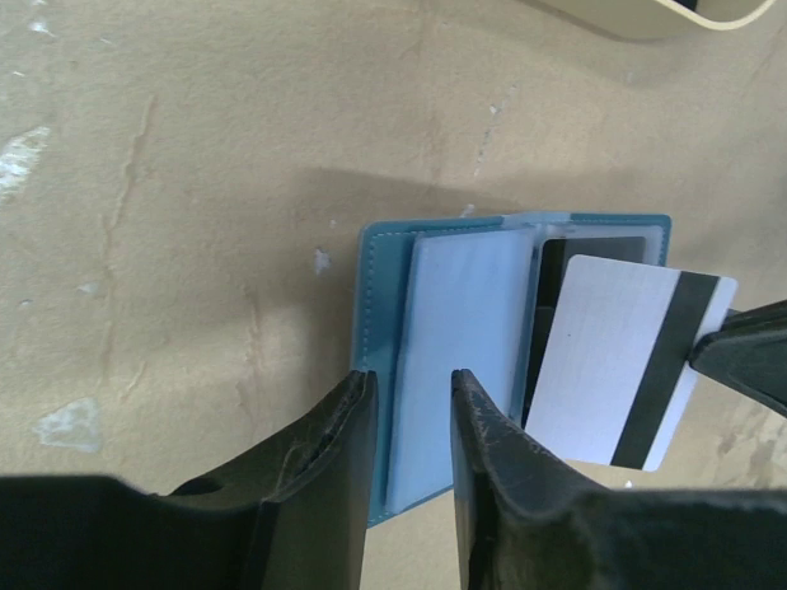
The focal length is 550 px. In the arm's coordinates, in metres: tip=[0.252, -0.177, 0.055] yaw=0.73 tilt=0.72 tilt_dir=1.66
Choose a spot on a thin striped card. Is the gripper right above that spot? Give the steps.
Thin striped card: at (637, 313)
Spot straight below the gripper: (390, 362)
Error right in the picture ≈ 0.085 m
Error up in the picture ≈ 0.007 m
Picture right, in the arm's axes = (cos(yaw), sin(yaw)) = (cos(0.73), sin(0.73)) = (0.745, 0.667)
Picture up, in the arm's axes = (-sin(yaw), cos(yaw)) = (-0.667, 0.745)
Move = error right · picture right + error up · picture up = 0.085 · (0.745, 0.667) + 0.007 · (-0.667, 0.745) = (0.059, 0.062) m
New position = tip + move = (0.252, -0.177) + (0.059, 0.062) = (0.311, -0.115) m
Distance to move = √(0.059² + 0.062²) = 0.086 m
Lined up (within 0.02 m)? 0.086 ≥ 0.02, so no
